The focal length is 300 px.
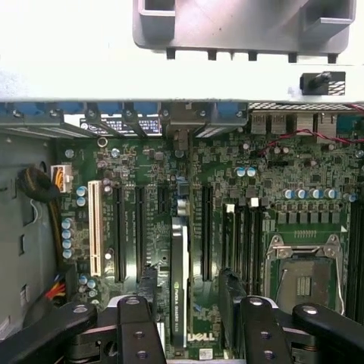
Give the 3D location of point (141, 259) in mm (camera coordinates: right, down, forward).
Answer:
(-38, 73, 280)

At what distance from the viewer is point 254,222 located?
0.28 m

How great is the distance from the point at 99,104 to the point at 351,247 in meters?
0.27

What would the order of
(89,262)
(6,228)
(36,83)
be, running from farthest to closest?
(89,262), (6,228), (36,83)

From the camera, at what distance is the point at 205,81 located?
4.91 inches

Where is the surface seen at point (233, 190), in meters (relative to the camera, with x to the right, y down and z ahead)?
(0.048, 0.007, 0.278)

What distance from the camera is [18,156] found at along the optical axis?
8.31 inches

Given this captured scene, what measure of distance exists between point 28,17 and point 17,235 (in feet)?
0.68

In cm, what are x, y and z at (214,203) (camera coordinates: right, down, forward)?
(3.0, 2.0, 28.0)

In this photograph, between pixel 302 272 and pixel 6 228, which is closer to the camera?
pixel 6 228

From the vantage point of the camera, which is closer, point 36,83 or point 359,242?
point 36,83

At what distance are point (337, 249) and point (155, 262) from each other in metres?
0.18

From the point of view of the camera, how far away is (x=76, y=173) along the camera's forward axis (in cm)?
27.1

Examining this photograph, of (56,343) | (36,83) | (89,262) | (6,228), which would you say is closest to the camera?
(56,343)

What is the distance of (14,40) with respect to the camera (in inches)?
11.01

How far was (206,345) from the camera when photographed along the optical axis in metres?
0.29

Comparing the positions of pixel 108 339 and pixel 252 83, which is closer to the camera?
pixel 108 339

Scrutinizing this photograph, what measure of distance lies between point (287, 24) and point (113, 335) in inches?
12.00

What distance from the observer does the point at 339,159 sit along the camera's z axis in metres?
0.28

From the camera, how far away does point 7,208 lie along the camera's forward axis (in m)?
0.20

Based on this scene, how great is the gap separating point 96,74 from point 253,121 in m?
0.17

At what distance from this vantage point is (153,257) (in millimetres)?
281

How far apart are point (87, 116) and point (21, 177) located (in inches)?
3.31
